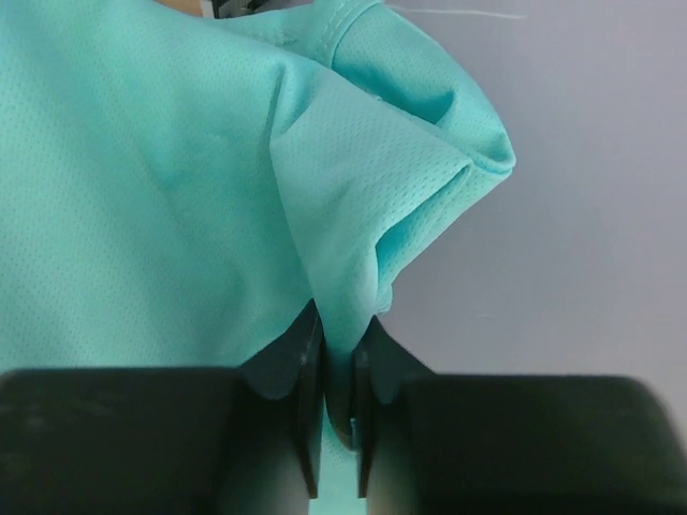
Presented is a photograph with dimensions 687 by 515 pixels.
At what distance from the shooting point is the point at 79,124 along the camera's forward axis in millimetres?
159

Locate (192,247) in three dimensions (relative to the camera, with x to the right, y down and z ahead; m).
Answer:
(-0.063, -0.004, 0.173)

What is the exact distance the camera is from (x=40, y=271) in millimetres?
152

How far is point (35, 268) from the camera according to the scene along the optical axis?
0.151 meters

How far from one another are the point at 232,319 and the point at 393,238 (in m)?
0.079

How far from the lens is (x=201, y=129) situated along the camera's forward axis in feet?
0.546

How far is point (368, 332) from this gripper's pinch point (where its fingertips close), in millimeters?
43

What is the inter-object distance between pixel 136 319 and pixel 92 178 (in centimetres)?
5.7

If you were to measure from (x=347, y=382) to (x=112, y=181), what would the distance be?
12.4 centimetres

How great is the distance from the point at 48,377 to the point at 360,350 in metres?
0.070

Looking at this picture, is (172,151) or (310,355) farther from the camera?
(172,151)

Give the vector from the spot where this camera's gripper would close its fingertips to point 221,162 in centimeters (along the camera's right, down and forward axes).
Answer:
(-4.7, -5.6, 2.1)

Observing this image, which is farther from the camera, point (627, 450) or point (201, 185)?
point (201, 185)

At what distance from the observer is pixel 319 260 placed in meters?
0.127

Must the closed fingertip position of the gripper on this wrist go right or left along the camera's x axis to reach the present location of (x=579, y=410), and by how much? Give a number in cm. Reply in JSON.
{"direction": "right", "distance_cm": 2.1}

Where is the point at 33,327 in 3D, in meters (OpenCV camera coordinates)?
(-0.113, 0.026, 0.151)

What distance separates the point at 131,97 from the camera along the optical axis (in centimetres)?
16.4

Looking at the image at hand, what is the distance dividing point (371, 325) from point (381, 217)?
31 millimetres

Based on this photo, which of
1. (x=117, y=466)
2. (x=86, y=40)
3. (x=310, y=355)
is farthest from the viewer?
(x=86, y=40)

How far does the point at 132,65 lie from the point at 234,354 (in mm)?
121

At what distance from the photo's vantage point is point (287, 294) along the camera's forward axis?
0.171 m

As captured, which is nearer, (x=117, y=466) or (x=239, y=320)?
(x=117, y=466)

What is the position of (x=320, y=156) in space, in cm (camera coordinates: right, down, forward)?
(-0.8, -3.3, 13.8)

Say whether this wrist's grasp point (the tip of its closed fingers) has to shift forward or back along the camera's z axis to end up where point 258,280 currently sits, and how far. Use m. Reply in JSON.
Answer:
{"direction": "forward", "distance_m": 0.023}

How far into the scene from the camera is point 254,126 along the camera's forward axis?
0.164 meters

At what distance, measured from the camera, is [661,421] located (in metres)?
0.033

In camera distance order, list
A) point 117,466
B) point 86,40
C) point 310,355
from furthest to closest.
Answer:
1. point 86,40
2. point 310,355
3. point 117,466
